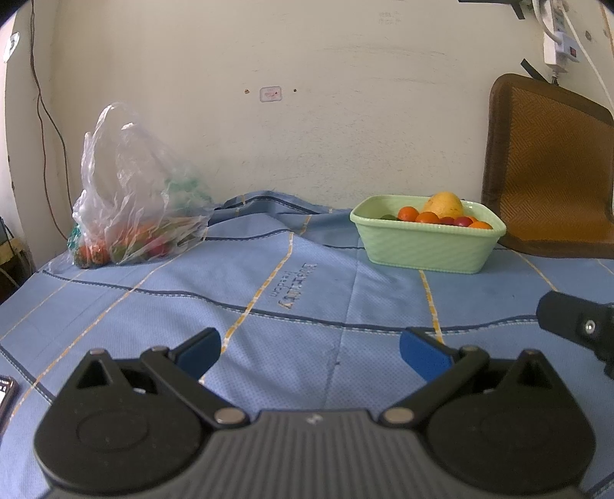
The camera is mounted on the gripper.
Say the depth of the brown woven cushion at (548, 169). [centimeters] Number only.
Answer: 36.0
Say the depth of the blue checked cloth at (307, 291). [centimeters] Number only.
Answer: 26.9
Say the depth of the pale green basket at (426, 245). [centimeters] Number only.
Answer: 27.4
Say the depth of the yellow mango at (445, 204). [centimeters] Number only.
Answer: 34.1
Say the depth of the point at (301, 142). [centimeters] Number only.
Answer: 42.7
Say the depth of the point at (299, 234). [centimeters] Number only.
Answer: 40.6
